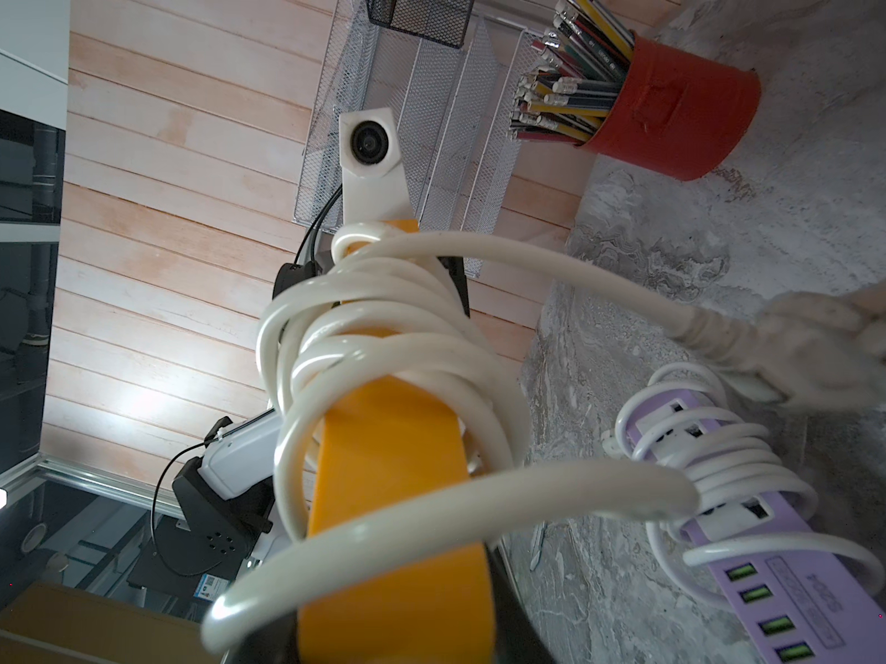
Counting only the direction the gripper points, the red pencil cup near 685,107 is ahead of the jaw tips by 12.2 inches.
Aligning the claw with the purple power strip near 836,628 in the gripper's own frame takes 7.4 inches to the right and 3.5 inches down.
I need to move sideways to line up with the red pencil cup near 685,107, and the move is 9.9 inches to the right.
Counting only the direction the gripper points, the purple power strip near 836,628 is ahead of the jaw tips by 1.1 inches.
